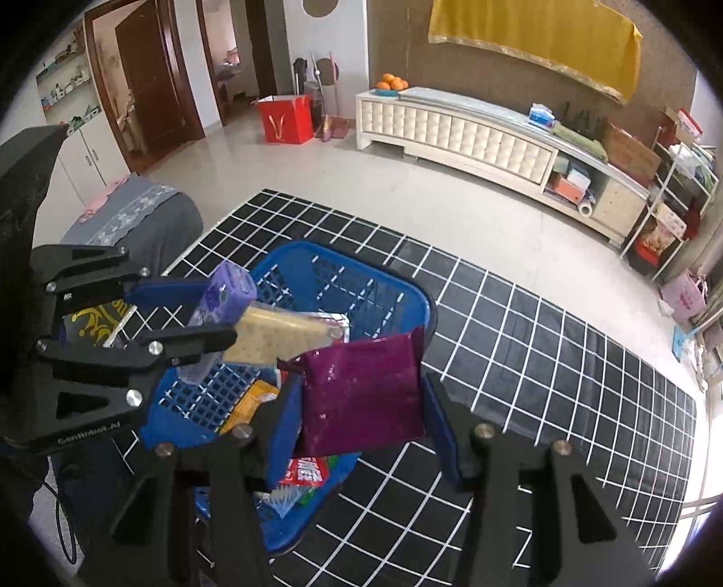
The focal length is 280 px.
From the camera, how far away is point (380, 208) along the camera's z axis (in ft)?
4.018

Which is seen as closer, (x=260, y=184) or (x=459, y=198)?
(x=459, y=198)

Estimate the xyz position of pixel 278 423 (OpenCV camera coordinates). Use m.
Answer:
(-0.027, 0.038, 0.081)

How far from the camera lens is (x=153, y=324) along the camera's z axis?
1.259 feet

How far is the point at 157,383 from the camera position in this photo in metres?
0.092

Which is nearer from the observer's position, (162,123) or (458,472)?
(458,472)

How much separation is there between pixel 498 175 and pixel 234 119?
291.6cm

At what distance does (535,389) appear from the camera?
0.308 metres

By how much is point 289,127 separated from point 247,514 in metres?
2.101

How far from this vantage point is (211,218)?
4.249ft

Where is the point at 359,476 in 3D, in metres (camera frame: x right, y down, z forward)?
(-0.003, 0.188, 0.266)

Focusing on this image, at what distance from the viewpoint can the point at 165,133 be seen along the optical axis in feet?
6.944

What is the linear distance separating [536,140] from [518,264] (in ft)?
2.234

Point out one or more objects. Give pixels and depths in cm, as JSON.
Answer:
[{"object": "red bag", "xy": [285, 120], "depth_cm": 156.1}, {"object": "long white cabinet", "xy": [452, 131], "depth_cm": 121.0}, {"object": "grey cushioned seat", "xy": [136, 221], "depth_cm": 58.6}, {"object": "shiny magenta snack pouch", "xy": [362, 389], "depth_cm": 11.5}]

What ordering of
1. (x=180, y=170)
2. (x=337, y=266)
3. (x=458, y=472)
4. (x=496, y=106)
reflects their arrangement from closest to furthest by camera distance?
1. (x=458, y=472)
2. (x=337, y=266)
3. (x=496, y=106)
4. (x=180, y=170)

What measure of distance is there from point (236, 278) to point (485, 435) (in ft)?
0.449

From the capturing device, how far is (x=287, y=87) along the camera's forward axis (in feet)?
8.233

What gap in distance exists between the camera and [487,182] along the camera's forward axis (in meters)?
1.361
